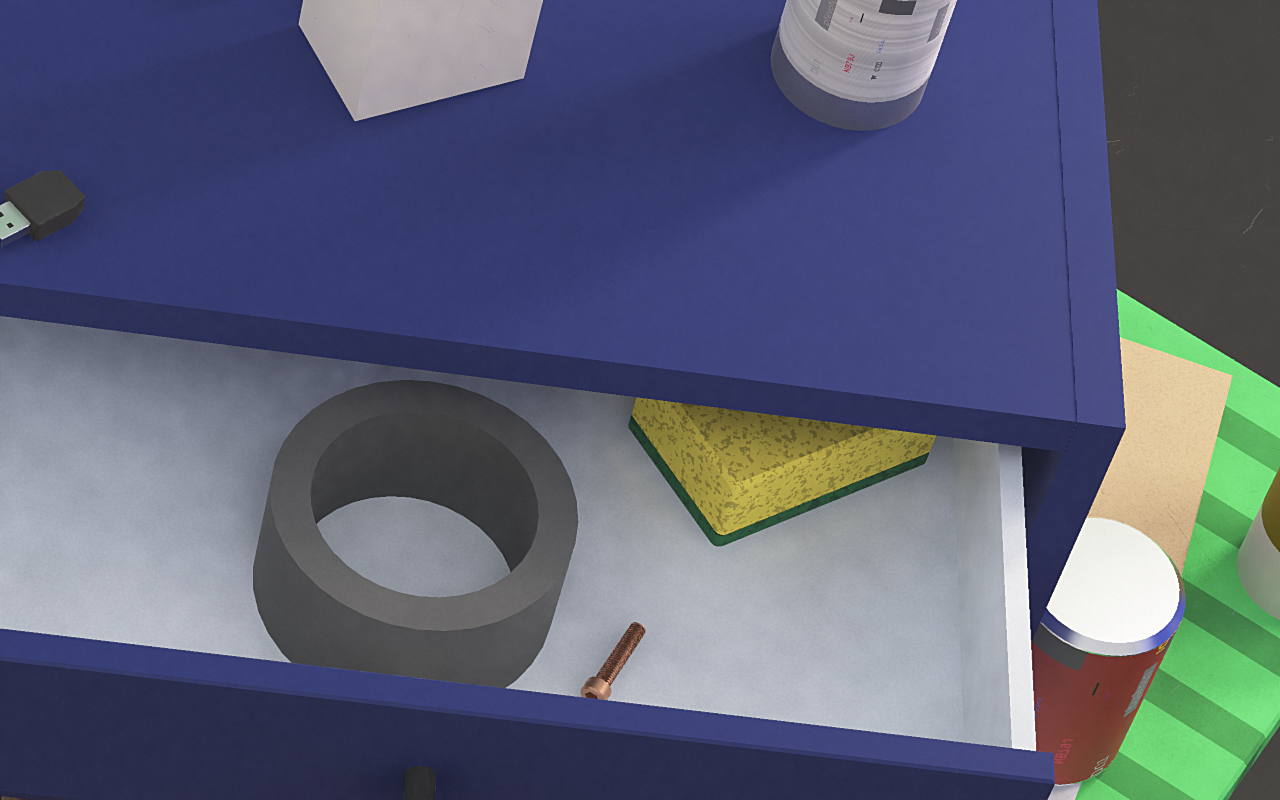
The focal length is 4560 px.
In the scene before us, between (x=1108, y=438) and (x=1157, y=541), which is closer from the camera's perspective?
(x=1108, y=438)

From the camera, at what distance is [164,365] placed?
157.8 centimetres

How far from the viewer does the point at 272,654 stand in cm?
151.2

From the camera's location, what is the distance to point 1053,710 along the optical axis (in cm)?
198.3

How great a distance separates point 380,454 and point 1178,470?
2.223ft

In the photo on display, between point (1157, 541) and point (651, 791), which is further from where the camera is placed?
point (1157, 541)

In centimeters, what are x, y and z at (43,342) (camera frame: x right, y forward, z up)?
(-20.6, 157.4, 2.0)

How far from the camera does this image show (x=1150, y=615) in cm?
196.0

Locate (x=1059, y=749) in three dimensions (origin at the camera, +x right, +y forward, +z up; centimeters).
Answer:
(18.4, 200.4, -15.3)

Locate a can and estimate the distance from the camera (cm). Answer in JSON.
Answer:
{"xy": [1101, 645], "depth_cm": 194.7}

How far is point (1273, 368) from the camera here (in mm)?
3221

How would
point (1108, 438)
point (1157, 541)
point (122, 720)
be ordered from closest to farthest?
point (122, 720) → point (1108, 438) → point (1157, 541)

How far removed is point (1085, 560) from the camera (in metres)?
1.972

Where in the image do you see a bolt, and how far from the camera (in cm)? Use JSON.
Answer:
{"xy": [613, 664], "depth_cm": 152.7}

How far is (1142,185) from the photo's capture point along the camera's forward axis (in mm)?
3306

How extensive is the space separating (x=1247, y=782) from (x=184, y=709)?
166.7cm

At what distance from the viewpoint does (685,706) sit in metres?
1.531

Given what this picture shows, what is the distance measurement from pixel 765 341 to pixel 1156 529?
62.5 centimetres

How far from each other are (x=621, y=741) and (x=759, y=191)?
22.0 cm
